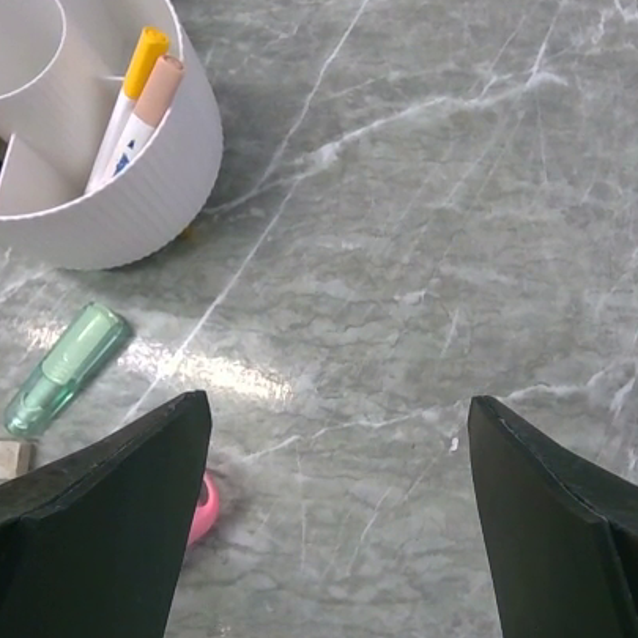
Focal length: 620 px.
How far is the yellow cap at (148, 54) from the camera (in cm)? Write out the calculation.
True size: about 3.2 cm
Endpoints: (132, 97), (158, 30)
Size in the image = sqrt((158 - 132)^2 + (97 - 30)^2) = 72 px
Depth = focal length * true size / size in the image = 620 * 3.2 / 72 = 27.6 cm
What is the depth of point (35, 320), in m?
0.36
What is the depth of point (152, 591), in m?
0.11
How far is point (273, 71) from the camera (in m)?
0.39
